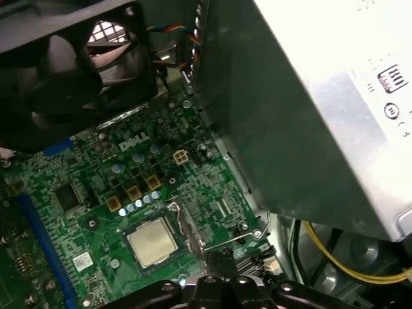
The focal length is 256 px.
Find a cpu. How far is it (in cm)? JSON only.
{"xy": [152, 242], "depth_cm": 21.1}
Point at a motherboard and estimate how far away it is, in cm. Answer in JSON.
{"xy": [97, 187], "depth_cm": 21.7}
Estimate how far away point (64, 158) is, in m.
0.217
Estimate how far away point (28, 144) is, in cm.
15.2
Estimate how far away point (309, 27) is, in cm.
9.7
